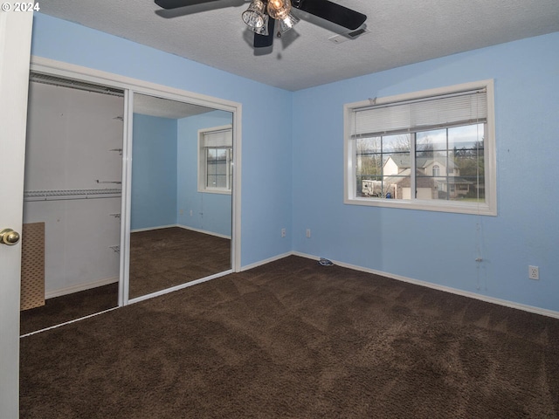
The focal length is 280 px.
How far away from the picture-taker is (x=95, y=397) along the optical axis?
1553 millimetres

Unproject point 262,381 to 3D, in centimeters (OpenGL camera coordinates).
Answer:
(-10, -103, -169)

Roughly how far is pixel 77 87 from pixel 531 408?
438 centimetres

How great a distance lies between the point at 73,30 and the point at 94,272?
2380mm

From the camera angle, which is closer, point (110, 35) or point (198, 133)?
point (110, 35)

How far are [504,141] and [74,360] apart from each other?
393 centimetres

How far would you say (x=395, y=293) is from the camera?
9.73ft

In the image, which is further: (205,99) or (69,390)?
(205,99)

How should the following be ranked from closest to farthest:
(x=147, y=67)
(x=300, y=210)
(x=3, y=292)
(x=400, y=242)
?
(x=3, y=292) → (x=147, y=67) → (x=400, y=242) → (x=300, y=210)

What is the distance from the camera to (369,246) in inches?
141

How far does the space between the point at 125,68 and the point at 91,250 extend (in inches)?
77.2

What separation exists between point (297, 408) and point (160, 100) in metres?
3.53

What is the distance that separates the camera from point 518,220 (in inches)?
102

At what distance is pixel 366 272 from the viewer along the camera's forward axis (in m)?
3.58

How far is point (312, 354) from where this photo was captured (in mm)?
1937

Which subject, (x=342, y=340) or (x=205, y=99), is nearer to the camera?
(x=342, y=340)

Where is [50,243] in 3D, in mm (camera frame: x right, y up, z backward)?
(-2341, -352, -2869)

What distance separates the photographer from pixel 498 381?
66.6 inches

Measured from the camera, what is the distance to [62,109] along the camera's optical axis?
113 inches

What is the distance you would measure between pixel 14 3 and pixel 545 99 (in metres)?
3.59

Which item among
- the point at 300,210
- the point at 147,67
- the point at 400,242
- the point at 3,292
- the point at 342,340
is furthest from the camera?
the point at 300,210

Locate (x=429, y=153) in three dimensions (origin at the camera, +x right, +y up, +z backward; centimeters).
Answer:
(173, 65, -325)

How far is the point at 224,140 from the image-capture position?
13.3 feet
